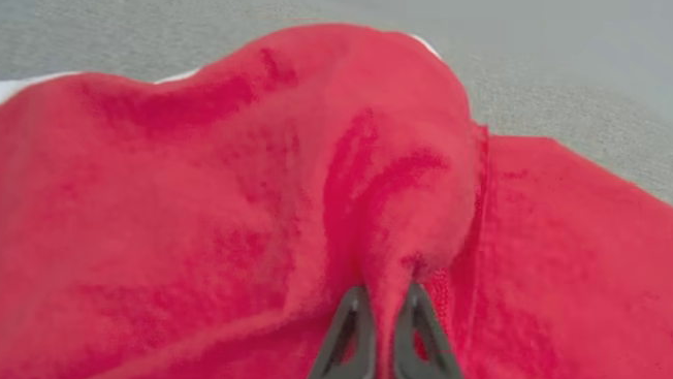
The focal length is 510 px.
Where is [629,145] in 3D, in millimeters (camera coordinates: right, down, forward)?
(178, -27, 305)

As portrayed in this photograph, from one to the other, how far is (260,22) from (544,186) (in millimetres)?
171

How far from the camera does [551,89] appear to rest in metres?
0.323

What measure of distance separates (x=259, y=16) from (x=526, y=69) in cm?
16.9

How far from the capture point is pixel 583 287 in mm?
199

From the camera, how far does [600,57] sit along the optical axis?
0.594 meters

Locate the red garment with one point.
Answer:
[118,301]

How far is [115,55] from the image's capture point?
247 mm

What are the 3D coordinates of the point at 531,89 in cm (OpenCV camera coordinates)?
(12.0, -6.1, 31.7)

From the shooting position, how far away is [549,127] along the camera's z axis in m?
0.295

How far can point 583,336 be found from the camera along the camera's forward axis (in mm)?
183

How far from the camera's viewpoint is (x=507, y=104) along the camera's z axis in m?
0.299

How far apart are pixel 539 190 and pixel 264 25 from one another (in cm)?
16.8

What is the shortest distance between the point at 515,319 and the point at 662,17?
1.634 feet

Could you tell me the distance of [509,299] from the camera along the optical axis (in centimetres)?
19.3
